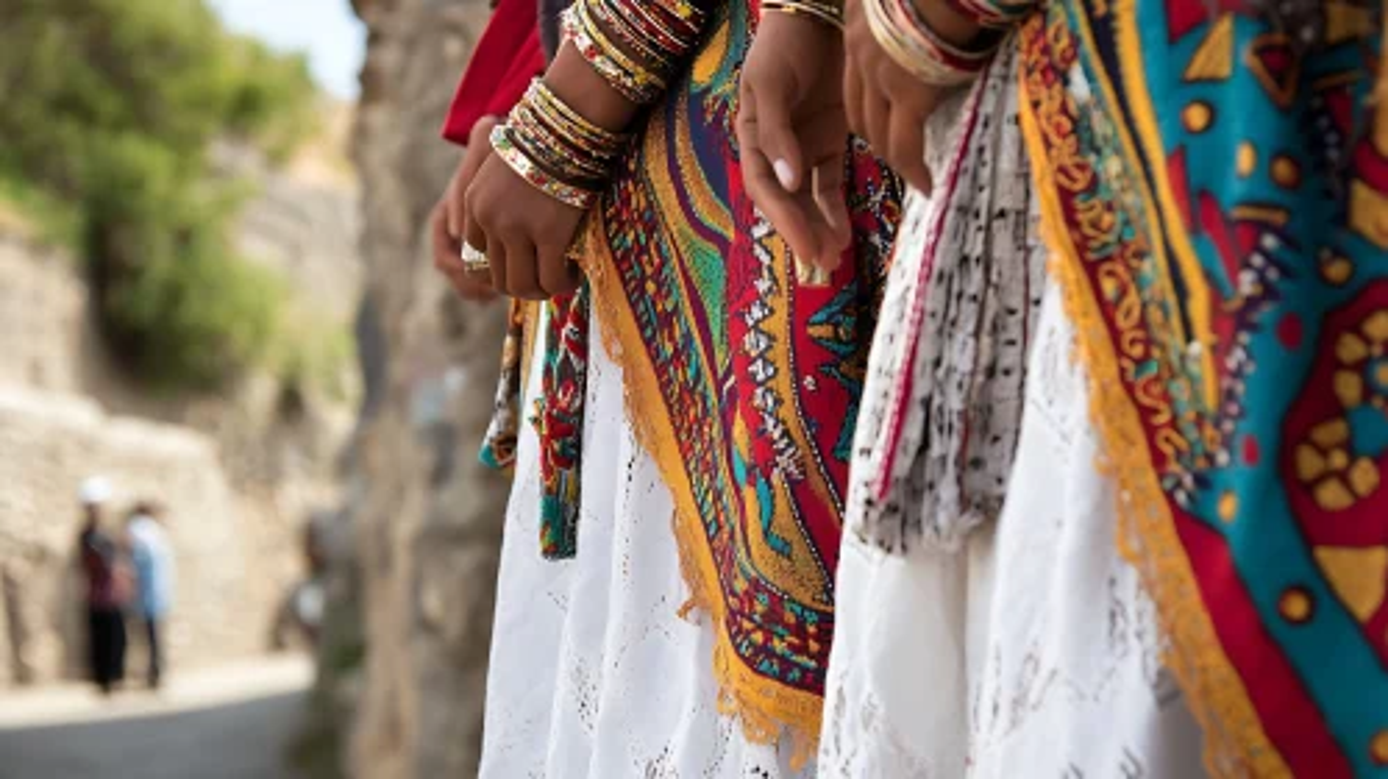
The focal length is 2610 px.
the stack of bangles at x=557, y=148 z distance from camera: 151 centimeters
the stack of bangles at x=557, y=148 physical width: 7 centimeters
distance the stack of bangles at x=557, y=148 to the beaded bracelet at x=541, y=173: 2 centimeters
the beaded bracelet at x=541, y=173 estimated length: 7 centimeters
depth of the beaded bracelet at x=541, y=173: 152 centimeters
